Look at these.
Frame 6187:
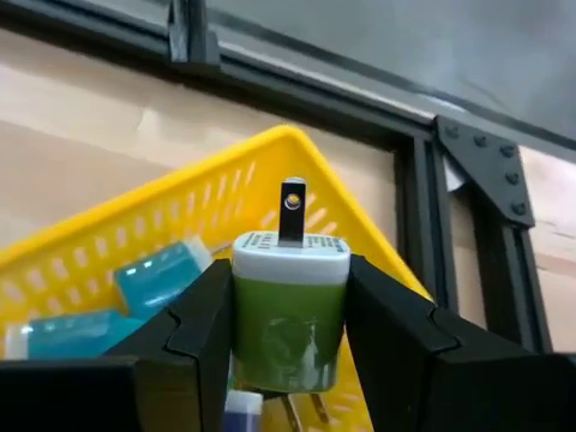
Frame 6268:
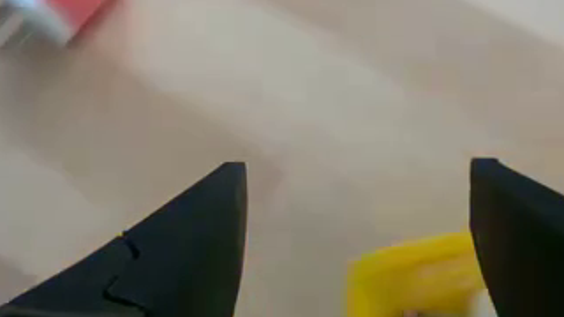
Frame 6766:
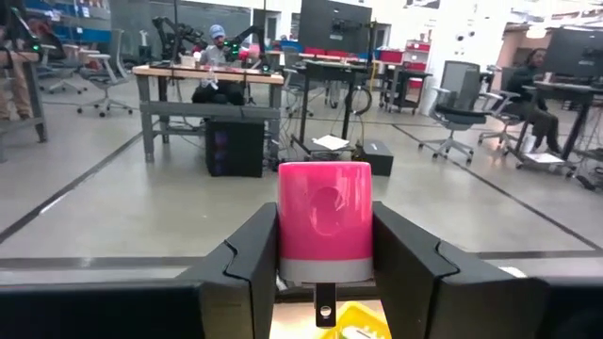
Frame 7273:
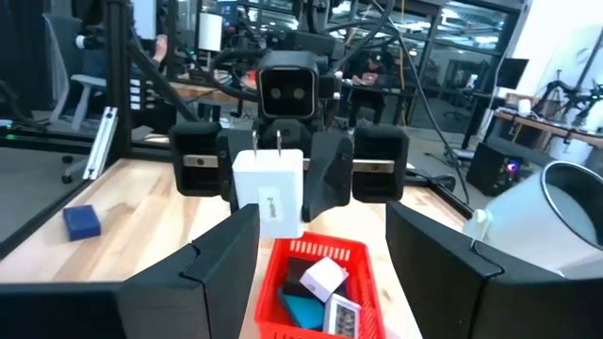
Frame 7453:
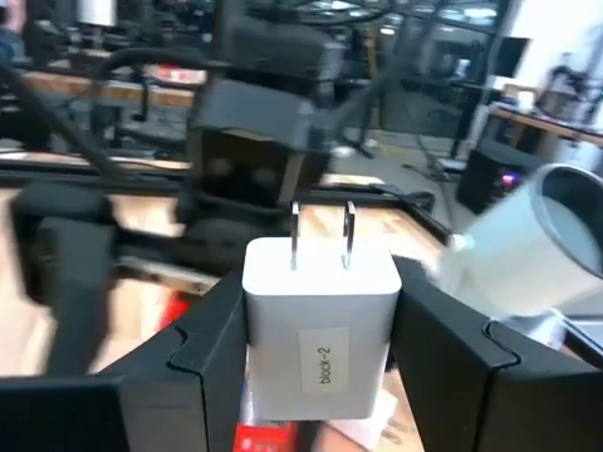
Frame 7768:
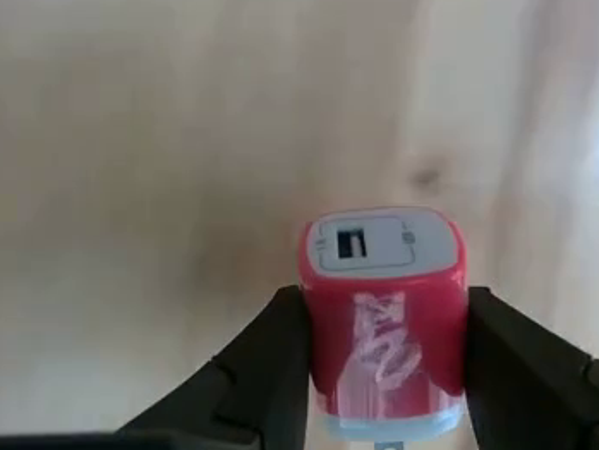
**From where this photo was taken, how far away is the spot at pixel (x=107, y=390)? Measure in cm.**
11.7 cm

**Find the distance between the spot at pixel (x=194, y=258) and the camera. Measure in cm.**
11.8 cm

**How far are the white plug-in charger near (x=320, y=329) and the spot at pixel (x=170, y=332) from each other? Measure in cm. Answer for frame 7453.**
3.7 cm

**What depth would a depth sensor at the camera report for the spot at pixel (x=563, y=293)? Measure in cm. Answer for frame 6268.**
7.4 cm

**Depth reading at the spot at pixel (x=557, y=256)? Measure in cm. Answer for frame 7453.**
31.2 cm

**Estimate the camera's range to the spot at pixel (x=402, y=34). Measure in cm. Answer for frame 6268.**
19.8 cm

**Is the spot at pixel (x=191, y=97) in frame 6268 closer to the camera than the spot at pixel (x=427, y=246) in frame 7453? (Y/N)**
Y

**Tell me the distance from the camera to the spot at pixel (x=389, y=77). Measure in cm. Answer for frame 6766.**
561.2 cm

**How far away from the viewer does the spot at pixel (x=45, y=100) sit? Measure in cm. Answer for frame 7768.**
10.3 cm

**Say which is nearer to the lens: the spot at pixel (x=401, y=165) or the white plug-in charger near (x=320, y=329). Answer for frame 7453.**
The white plug-in charger near (x=320, y=329)

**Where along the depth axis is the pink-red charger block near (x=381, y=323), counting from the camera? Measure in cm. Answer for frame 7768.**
9.1 cm

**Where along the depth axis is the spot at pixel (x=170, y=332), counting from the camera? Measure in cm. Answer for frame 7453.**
7.1 cm

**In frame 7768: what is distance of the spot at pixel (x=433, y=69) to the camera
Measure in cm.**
12.5 cm

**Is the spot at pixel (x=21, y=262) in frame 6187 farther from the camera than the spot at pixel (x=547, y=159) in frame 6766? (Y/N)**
N

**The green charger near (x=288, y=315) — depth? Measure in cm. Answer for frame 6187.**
9.0 cm

